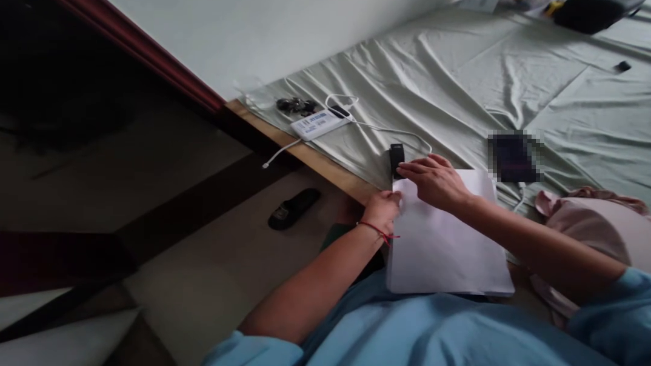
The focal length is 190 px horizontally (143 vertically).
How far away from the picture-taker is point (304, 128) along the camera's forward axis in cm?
50.5

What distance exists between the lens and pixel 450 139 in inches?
16.05

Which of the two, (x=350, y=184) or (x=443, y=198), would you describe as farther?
(x=350, y=184)

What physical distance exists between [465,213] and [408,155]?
0.23m

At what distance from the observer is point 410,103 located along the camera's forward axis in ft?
1.60

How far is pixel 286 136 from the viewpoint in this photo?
0.55m

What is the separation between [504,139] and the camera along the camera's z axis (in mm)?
371

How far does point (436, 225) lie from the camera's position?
31.2 cm

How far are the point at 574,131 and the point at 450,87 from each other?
371 millimetres

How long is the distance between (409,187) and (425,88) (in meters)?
0.42

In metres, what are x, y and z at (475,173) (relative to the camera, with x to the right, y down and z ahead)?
(0.316, -0.029, 0.337)

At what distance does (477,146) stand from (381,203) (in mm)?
327

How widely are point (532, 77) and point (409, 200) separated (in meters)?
0.67

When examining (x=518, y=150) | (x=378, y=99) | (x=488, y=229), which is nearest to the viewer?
(x=488, y=229)

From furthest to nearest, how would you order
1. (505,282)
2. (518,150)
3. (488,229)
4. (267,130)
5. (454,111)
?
1. (267,130)
2. (454,111)
3. (518,150)
4. (505,282)
5. (488,229)

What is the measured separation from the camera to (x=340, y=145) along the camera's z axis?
1.604 ft

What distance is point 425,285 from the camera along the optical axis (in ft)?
0.92

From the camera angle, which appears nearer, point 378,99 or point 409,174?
point 409,174

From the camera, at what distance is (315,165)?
1.556 ft

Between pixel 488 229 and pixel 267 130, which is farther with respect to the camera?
pixel 267 130

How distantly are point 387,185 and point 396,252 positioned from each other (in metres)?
0.17

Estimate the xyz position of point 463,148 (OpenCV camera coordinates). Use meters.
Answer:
(0.327, -0.113, 0.387)

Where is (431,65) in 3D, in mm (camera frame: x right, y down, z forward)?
(330, -504, 542)
